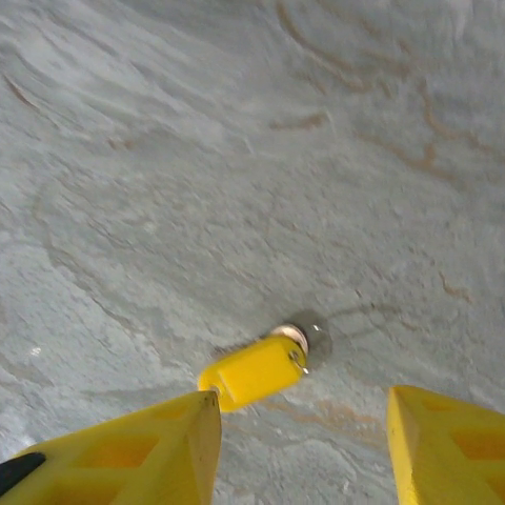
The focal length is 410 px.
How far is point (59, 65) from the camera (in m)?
0.186
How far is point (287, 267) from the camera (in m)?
0.168
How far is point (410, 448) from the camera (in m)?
0.076
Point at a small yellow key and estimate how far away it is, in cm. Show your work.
Location: (270, 365)
Opposite edges: (244, 349), (269, 395)
Size in pixels = sqrt((269 - 244)**2 + (395 - 349)**2) = 52 px
Real size ~ 2.1 cm
Depth = focal length * real size / size in pixels = 410 * 2.1 / 52 = 16.6 cm
